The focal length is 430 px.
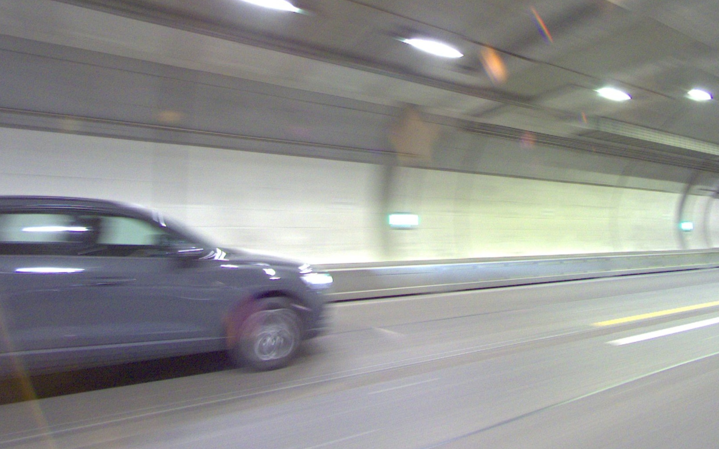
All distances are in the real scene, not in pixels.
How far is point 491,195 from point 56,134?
44.7 feet

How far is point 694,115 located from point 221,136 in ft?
66.1

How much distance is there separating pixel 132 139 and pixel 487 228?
12.2 m

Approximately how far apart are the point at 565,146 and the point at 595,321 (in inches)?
487

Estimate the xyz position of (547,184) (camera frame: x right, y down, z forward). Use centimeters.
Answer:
(774, -157, 1800)

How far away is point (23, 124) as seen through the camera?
8.85 metres

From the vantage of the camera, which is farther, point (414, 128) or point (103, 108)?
point (414, 128)

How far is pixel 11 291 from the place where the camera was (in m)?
3.12

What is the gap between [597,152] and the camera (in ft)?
60.5

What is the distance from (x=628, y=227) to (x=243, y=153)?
19.4m

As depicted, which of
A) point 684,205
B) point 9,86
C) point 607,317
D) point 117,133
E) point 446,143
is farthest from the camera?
point 684,205

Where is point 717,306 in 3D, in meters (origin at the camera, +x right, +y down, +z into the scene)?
(6.64, 1.46, 8.14)

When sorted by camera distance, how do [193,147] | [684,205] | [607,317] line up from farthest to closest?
[684,205], [193,147], [607,317]

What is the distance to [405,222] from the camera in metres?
14.4

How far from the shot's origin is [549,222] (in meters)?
18.4

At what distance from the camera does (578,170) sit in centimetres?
1863

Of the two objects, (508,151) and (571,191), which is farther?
(571,191)

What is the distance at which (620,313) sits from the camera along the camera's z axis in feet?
24.0

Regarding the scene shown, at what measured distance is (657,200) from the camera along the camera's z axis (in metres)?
22.9

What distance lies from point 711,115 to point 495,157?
461 inches

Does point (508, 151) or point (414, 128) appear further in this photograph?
point (508, 151)

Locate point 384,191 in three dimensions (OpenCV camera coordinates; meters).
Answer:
(0.79, -1.01, 13.85)

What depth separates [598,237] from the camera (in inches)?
795
